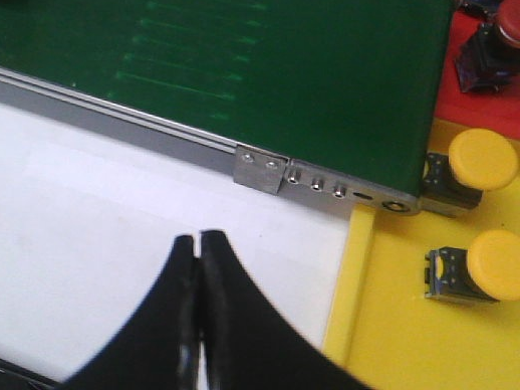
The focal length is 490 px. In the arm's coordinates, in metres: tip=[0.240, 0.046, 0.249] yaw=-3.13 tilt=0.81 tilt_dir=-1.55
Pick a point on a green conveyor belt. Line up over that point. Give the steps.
Green conveyor belt: at (309, 62)
Going straight down, the gripper lands at: (212, 342)
Offset right in the image ≈ 0.069 m
Offset up in the image ≈ 0.163 m
Image right, in the arm's axes = (cos(yaw), sin(yaw)) = (cos(-3.13), sin(-3.13)) = (-1.000, -0.012)
Image up, in the arm's axes = (-sin(yaw), cos(yaw)) = (0.012, -1.000)
Move = offset right × image right + offset up × image up = 0.069 × (-1.000, -0.012) + 0.163 × (0.012, -1.000) = (-0.067, -0.164) m
New position = tip + move = (0.240, 0.046) + (-0.067, -0.164) = (0.173, -0.118) m
Distance to move = √((-0.067)² + (-0.164)²) = 0.177 m
Lined up before moving (within 0.02 m)? 0.177 ≥ 0.02, so no
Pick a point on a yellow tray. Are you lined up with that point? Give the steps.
Yellow tray: at (401, 340)
Going straight down, the gripper lands at: (212, 342)
Offset right in the image ≈ 0.121 m
Offset up in the image ≈ 0.000 m
Image right, in the arm's axes = (cos(yaw), sin(yaw)) = (cos(-3.13), sin(-3.13)) = (-1.000, -0.012)
Image up, in the arm's axes = (-sin(yaw), cos(yaw)) = (0.012, -1.000)
Move = offset right × image right + offset up × image up = 0.121 × (-1.000, -0.012) + 0.000 × (0.012, -1.000) = (-0.121, -0.001) m
New position = tip + move = (0.240, 0.046) + (-0.121, -0.001) = (0.119, 0.045) m
Distance to move = √((-0.121)² + (-0.001)²) = 0.121 m
Lined up (within 0.02 m)? 0.121 ≥ 0.02, so no
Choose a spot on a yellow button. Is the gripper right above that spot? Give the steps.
Yellow button: at (494, 251)
Going straight down, the gripper lands at: (212, 342)
Offset right in the image ≈ 0.152 m
Offset up in the image ≈ 0.038 m
Image right, in the arm's axes = (cos(yaw), sin(yaw)) = (cos(-3.13), sin(-3.13)) = (-1.000, -0.012)
Image up, in the arm's axes = (-sin(yaw), cos(yaw)) = (0.012, -1.000)
Move = offset right × image right + offset up × image up = 0.152 × (-1.000, -0.012) + 0.038 × (0.012, -1.000) = (-0.152, -0.040) m
New position = tip + move = (0.240, 0.046) + (-0.152, -0.040) = (0.088, 0.006) m
Distance to move = √((-0.152)² + (-0.040)²) = 0.157 m
Lined up (within 0.02 m)? 0.157 ≥ 0.02, so no
